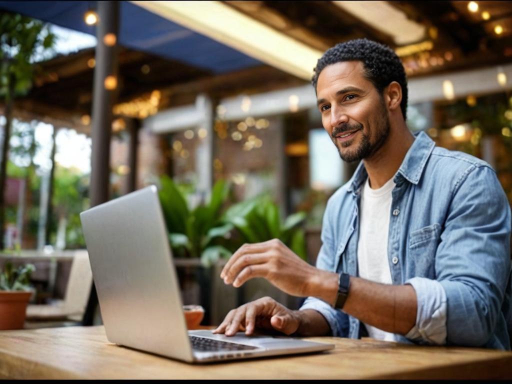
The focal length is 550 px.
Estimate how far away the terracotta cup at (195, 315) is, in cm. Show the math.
Edges: (193, 304), (193, 329)
True span ≈ 7.0 cm
Span in the image = 329 - 304 = 25 px
Distance = focal length × true span / span in the image = 550 × 7.0 / 25 = 154.0 cm
